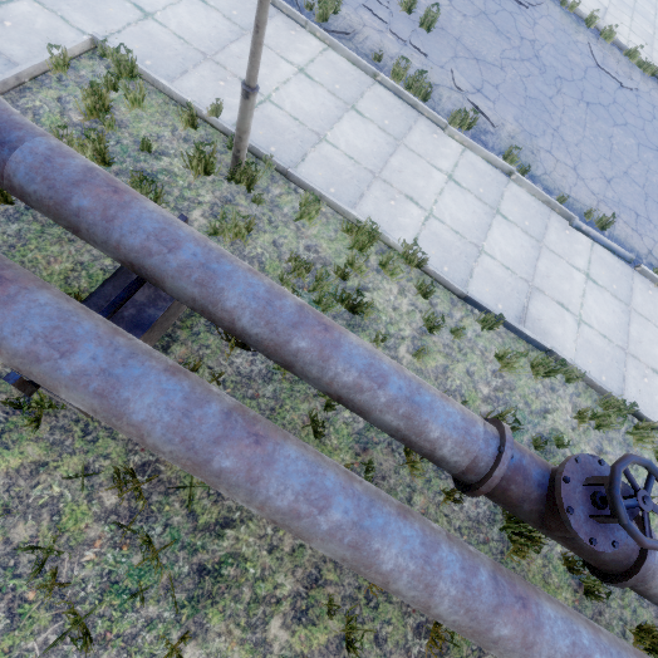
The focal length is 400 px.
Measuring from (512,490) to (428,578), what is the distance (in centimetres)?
108

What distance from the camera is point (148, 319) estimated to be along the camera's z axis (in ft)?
12.3

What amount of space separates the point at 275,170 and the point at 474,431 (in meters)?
4.15

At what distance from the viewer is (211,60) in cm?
581

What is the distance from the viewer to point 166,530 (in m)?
3.67

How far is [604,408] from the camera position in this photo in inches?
224

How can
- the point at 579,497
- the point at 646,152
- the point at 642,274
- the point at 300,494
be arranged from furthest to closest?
the point at 646,152 → the point at 642,274 → the point at 579,497 → the point at 300,494

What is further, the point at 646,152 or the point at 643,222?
the point at 646,152

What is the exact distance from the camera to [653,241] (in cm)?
783

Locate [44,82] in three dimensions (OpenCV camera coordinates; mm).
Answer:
(-3365, -2953, 4851)

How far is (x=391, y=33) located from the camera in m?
7.58

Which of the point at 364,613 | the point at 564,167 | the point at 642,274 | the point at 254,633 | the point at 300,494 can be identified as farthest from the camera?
the point at 564,167

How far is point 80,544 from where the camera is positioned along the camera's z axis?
3.48 meters

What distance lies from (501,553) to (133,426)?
4.07 metres

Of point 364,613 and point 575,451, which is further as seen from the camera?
point 575,451

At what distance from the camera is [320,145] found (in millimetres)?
5880

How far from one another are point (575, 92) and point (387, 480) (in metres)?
10.5

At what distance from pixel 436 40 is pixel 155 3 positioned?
5.45 meters

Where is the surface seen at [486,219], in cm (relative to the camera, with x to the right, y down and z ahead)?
(265, -185, 645)

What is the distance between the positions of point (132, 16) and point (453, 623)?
7.98 m

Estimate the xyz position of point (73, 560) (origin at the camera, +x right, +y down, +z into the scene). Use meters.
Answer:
(-1.99, 1.81, 3.43)

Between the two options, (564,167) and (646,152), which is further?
(646,152)

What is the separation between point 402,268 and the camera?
217 inches
